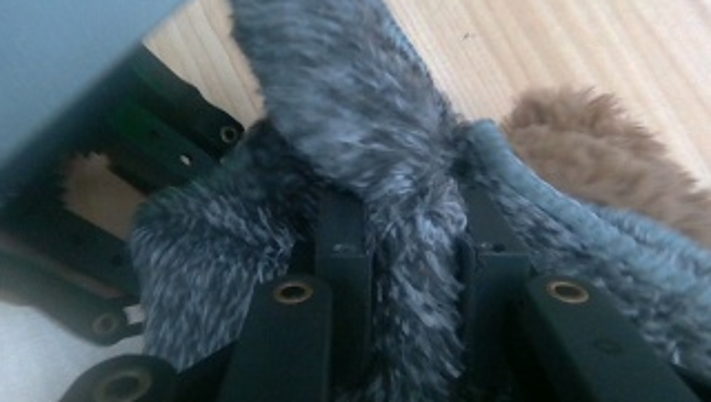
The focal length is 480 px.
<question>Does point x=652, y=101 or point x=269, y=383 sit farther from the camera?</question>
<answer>point x=652, y=101</answer>
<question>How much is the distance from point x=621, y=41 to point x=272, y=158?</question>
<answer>21.8 cm</answer>
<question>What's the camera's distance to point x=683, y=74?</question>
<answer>23.7 cm</answer>
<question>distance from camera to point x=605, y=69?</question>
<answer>23.5 cm</answer>
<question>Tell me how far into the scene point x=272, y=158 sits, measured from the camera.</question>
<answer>10.2 cm</answer>
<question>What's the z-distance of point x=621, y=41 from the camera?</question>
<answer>24.1 cm</answer>
